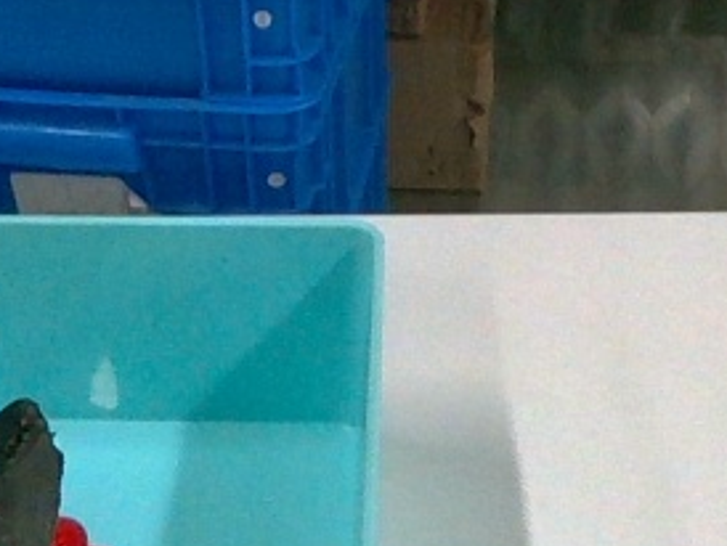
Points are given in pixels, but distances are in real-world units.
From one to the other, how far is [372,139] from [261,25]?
323 mm

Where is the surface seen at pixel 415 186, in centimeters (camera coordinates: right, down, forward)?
(5.5, -9.2, 113.6)

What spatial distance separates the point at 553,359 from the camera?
0.51 m

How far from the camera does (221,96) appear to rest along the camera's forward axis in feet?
2.09

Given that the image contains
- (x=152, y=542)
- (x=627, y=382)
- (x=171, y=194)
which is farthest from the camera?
(x=171, y=194)

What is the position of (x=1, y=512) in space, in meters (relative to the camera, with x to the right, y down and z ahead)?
(-0.030, 0.019, 0.090)

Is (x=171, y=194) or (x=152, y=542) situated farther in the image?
(x=171, y=194)

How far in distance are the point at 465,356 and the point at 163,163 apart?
0.820ft

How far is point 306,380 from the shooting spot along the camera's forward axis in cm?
45.5

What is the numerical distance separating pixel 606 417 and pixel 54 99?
0.38 meters

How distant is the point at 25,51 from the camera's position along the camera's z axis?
0.64 metres

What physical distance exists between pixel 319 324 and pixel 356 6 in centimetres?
39.5

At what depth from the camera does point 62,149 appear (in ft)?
2.14

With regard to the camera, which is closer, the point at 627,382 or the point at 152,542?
the point at 152,542

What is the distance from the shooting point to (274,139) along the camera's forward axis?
0.64 m

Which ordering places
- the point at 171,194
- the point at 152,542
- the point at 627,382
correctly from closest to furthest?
the point at 152,542 → the point at 627,382 → the point at 171,194

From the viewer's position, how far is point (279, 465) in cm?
44.8

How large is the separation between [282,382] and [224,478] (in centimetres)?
4.5

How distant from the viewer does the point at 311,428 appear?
1.524 feet

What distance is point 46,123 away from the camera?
65.3cm

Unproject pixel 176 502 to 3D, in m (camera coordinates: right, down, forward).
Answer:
(-0.073, 0.090, 0.431)

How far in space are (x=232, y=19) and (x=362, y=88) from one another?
0.805ft
